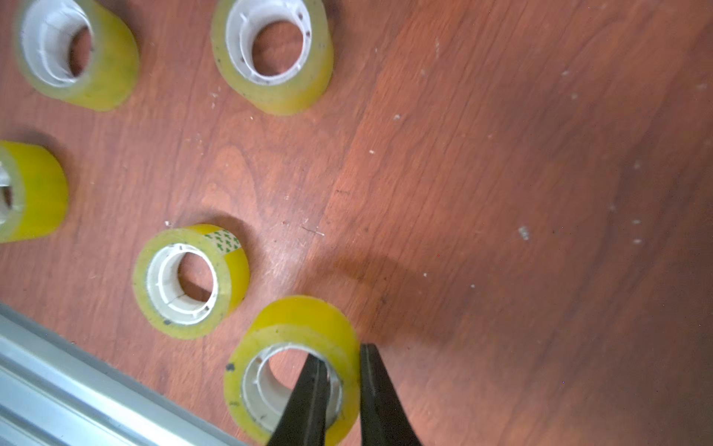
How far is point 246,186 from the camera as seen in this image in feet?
0.40

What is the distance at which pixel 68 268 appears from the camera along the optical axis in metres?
0.14

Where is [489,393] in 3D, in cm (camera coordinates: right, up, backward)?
(6.8, -7.7, -12.0)

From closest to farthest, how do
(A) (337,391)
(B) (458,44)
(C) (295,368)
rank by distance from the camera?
(A) (337,391) → (B) (458,44) → (C) (295,368)

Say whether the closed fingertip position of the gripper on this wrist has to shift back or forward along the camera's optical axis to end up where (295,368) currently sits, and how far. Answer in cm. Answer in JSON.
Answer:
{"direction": "forward", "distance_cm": 3.3}

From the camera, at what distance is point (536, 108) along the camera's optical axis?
10.7 cm

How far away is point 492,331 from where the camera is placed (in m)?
0.12

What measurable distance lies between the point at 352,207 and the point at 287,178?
0.03 m

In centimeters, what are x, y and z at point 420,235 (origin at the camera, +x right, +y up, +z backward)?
(3.4, -0.6, -11.6)

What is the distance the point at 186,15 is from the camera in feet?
0.39

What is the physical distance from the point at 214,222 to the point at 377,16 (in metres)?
0.12

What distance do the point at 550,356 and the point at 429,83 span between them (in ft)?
0.42

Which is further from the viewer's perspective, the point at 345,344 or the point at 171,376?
the point at 171,376

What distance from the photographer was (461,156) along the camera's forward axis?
11.2 cm

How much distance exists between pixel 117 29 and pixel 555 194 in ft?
0.69

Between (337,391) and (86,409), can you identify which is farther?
(86,409)

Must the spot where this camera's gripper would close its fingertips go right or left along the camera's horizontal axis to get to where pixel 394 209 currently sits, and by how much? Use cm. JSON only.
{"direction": "right", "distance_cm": 2.1}

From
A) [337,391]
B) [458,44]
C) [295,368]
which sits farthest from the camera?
[295,368]

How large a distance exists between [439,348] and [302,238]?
8.3cm

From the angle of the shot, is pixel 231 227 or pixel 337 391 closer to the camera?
pixel 337 391

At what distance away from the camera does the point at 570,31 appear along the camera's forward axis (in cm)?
10.4

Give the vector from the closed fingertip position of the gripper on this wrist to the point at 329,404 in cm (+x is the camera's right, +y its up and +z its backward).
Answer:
(-0.6, -0.6, 1.3)

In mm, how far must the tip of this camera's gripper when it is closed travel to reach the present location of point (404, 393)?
50

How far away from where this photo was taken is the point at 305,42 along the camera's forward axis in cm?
10.1

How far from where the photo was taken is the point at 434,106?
0.11m

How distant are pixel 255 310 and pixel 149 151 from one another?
0.09 metres

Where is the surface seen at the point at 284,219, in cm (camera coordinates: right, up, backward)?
(-3.1, 0.1, -12.2)
